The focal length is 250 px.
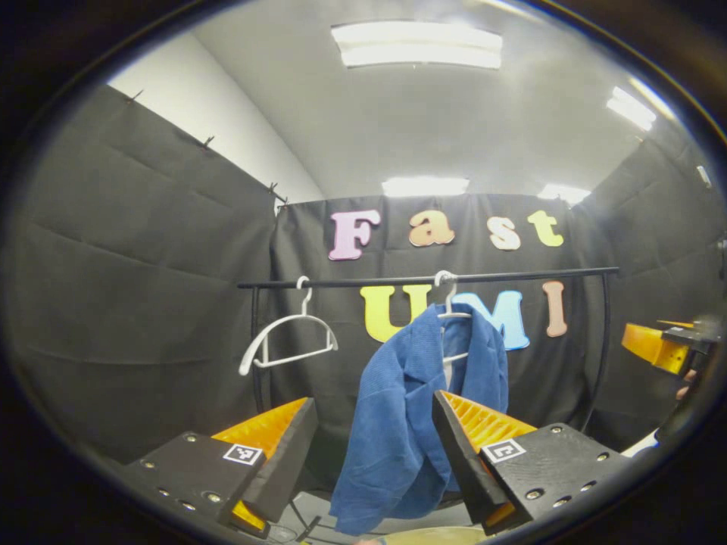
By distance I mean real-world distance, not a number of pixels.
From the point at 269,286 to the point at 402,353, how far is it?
0.37m

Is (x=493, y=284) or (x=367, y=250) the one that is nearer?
(x=493, y=284)

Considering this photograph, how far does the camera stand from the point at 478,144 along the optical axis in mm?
2098

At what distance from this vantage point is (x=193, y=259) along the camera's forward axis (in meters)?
0.86

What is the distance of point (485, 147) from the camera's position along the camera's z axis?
6.950 feet

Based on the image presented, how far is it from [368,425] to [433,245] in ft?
3.43

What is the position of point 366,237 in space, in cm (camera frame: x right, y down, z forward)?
(1.4, -21.7, 129.9)

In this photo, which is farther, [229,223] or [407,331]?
[229,223]

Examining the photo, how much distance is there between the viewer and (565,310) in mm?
805

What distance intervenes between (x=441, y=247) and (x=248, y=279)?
1.01 meters

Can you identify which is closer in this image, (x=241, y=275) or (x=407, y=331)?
(x=407, y=331)

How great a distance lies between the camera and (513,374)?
0.76 metres

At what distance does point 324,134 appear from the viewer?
2.26 meters

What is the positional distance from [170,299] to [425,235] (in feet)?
4.06

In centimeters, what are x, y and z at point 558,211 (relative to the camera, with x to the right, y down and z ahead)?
(115.6, -41.8, 104.7)

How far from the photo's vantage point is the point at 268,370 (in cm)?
107.8

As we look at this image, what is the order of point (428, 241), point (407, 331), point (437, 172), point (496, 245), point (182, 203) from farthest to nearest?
point (437, 172)
point (428, 241)
point (496, 245)
point (182, 203)
point (407, 331)

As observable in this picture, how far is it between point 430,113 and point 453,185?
122.8 centimetres

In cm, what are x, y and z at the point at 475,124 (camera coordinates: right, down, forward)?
(112.6, -171.2, 182.2)

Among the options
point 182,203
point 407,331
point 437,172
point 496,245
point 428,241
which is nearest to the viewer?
point 407,331

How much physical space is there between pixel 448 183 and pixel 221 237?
2788 mm

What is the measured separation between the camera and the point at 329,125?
2.11 m

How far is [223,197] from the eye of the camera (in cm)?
107.1
